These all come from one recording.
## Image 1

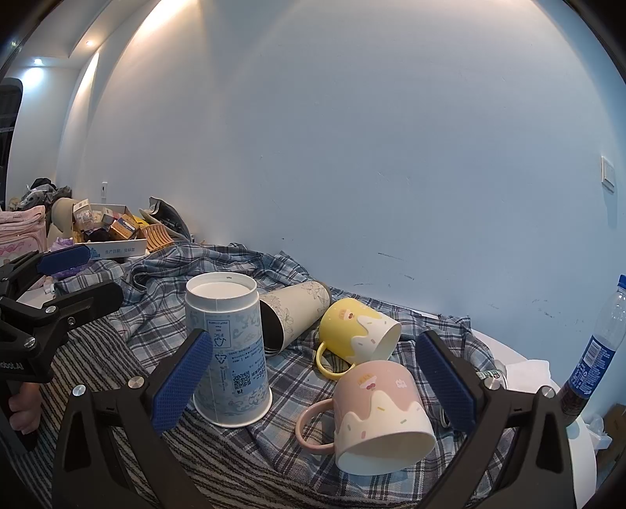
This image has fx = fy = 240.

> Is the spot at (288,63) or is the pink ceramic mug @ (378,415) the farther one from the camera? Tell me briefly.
Looks like the spot at (288,63).
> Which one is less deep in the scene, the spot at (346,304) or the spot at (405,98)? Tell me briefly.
Should be the spot at (346,304).
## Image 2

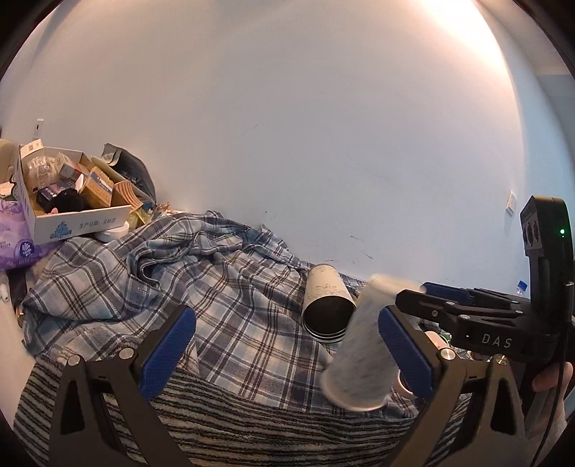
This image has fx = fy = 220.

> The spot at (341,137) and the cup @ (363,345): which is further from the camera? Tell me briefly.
The spot at (341,137) is further away.
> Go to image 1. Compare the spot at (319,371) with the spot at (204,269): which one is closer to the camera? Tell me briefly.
The spot at (319,371) sits closer.
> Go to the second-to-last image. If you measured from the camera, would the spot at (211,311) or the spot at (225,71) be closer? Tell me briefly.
The spot at (211,311), by the look of it.
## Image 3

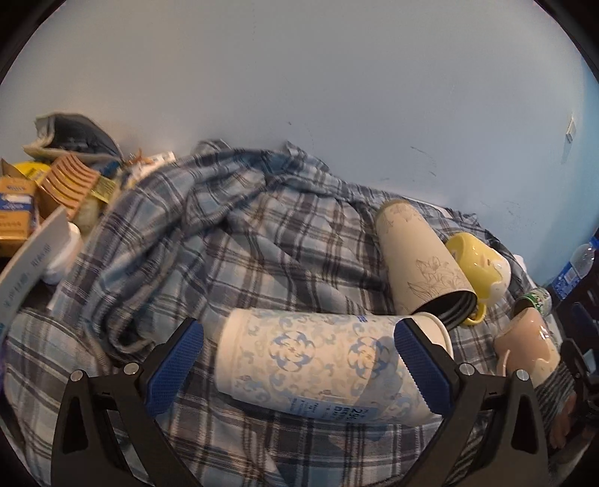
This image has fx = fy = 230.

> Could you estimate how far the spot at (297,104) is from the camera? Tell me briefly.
Looks like 12.5 inches.
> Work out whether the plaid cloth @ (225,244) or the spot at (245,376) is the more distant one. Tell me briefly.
The plaid cloth @ (225,244) sits farther back.
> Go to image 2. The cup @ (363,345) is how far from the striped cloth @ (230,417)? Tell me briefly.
~5.1 inches
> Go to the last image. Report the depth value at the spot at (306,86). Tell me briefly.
I'd say 11.6 inches.
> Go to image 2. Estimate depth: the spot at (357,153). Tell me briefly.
I'd say 20.6 inches.
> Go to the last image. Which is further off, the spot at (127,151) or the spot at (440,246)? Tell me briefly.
The spot at (127,151) is the more distant one.
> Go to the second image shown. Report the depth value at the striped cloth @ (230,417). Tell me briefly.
Close to 4.9 inches.
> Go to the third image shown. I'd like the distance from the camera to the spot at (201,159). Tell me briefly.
The spot at (201,159) sits about 10.0 inches away.
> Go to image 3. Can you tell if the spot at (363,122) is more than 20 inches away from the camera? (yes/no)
no
